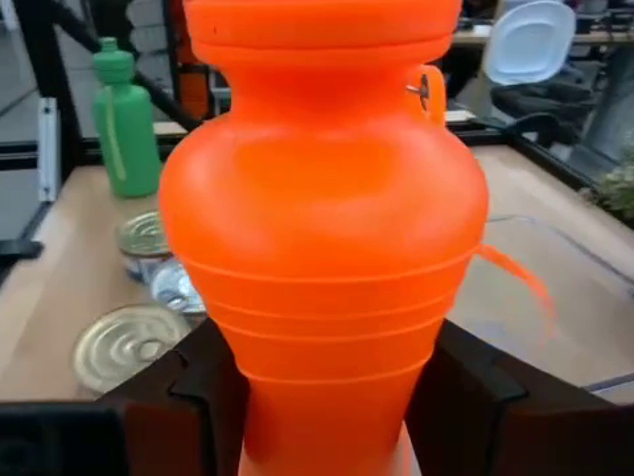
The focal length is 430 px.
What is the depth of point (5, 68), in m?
4.06
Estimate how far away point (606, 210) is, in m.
0.55
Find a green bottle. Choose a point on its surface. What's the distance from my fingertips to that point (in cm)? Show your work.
Where the fingertips would meet: pixel (317, 314), depth ≈ 10.9 cm
Green bottle: pixel (122, 110), depth ≈ 50.9 cm
Ahead = object depth - fingertip depth = 50.9 - 10.9 = 40.0 cm
Right of the fingertips ≈ -19.4 cm
Down from the fingertips ≈ -17.5 cm
Straight-line distance = √(ahead² + right² + down²) = √(40.0² + (-19.4)² + (-17.5)²) = 47.8 cm
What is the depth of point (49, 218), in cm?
53.5
